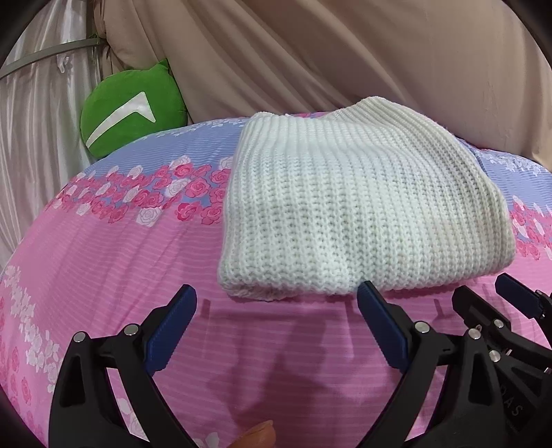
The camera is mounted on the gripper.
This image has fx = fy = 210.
Taking depth into account, what's the distance between the point at <270, 80> and the point at <151, 115> (mm)? Leave out the unit.

316

Quick one: depth of the point at <151, 115> (mm)? Leave out the unit.

434

How much extra distance from the camera does the point at <210, 214> have compared with the point at <243, 230> (mm)? Leave out the unit.

84

Determine whether the point at <434, 343> or the point at <270, 80> is closer to the camera.

point at <434, 343>

